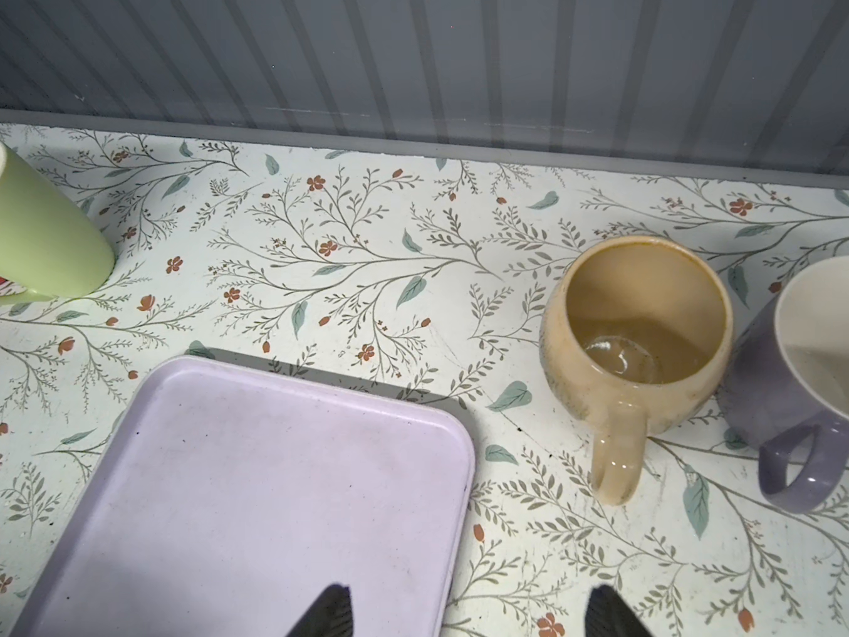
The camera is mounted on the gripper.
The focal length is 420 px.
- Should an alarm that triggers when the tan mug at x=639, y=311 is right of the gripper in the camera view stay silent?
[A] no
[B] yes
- [A]
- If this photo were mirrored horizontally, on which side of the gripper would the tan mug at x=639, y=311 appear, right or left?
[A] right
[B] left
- [B]
